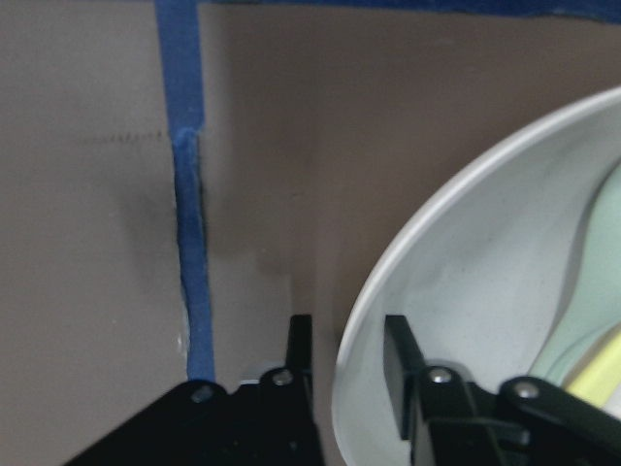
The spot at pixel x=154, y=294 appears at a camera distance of 15.1 cm.
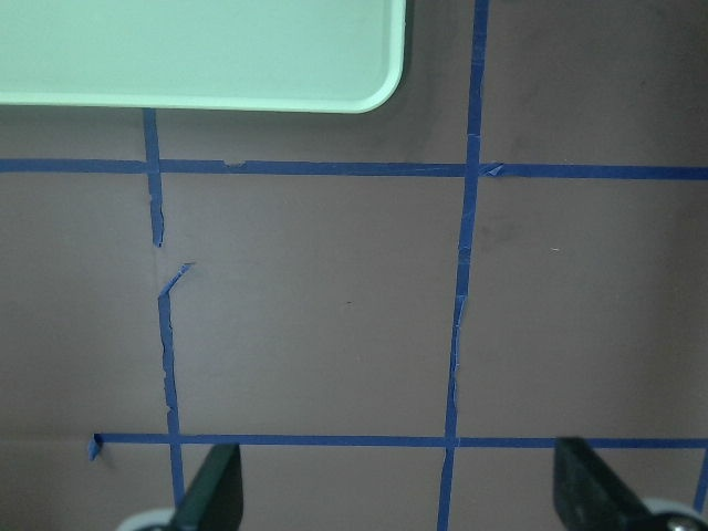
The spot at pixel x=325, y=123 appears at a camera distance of 38.6 cm.
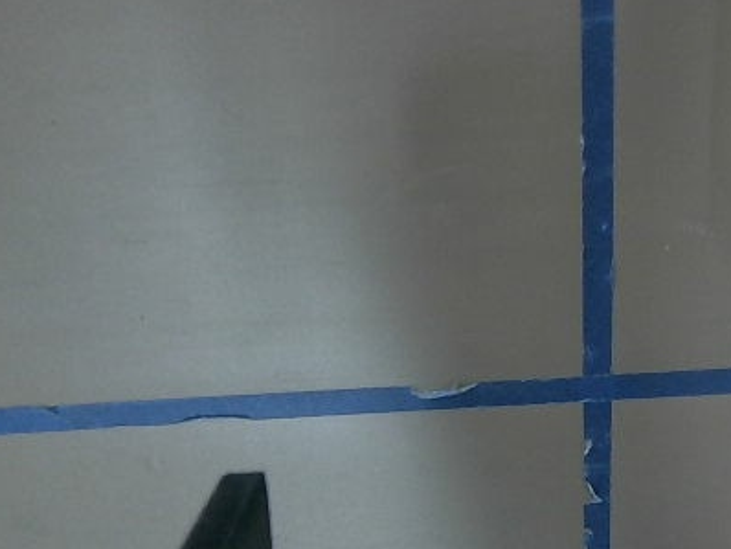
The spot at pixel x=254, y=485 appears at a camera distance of 13.9 cm.
